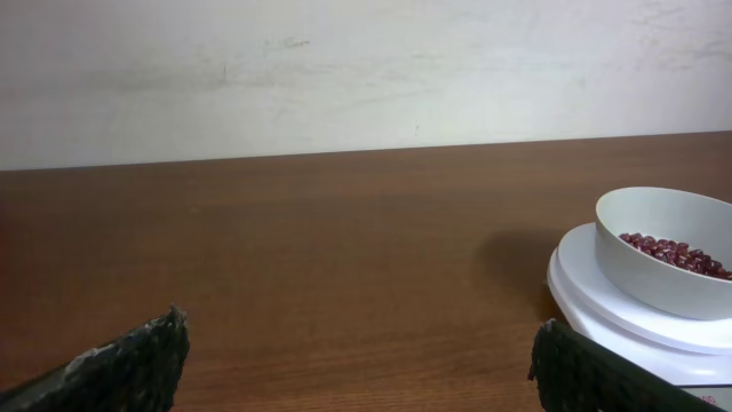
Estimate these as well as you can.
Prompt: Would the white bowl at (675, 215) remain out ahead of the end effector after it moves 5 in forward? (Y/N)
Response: Y

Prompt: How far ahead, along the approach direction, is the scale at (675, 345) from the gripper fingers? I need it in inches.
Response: 4.4 in

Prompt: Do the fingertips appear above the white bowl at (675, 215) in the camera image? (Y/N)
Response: N

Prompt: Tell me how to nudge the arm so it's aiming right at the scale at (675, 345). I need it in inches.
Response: 8.2 in right, 4.7 in down

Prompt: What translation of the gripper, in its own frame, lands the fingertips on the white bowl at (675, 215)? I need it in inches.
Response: 10.3 in right, 2.8 in down, 8.1 in forward

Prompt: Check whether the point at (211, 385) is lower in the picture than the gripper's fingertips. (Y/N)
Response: Y

